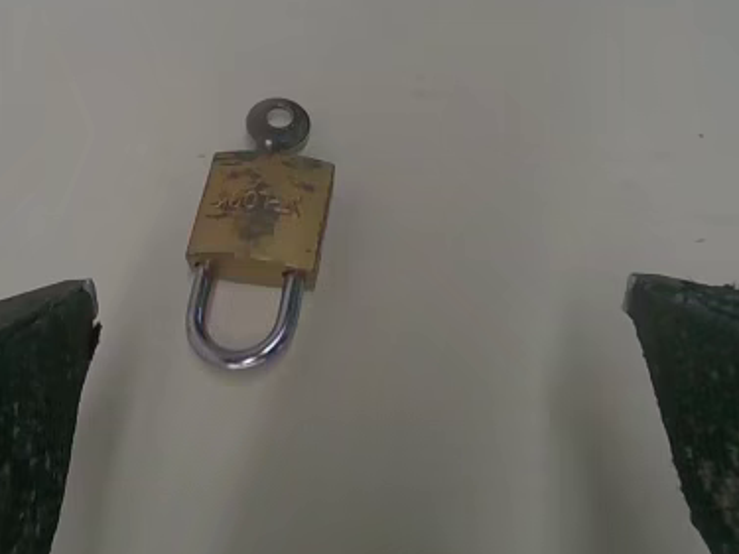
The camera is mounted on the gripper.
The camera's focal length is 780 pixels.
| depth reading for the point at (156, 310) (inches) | 5.6 |
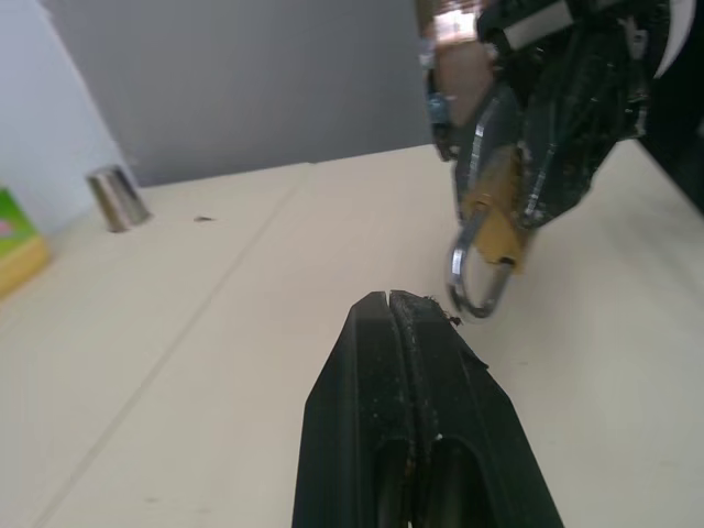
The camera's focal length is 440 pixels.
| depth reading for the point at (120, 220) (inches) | 23.1 |
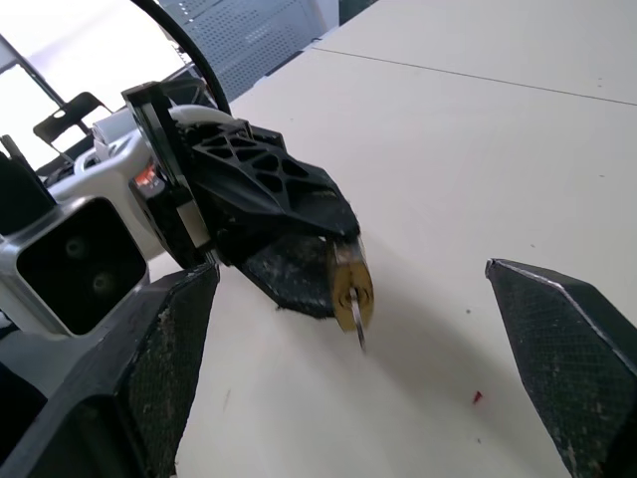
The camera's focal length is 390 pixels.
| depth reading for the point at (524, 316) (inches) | 3.3 |
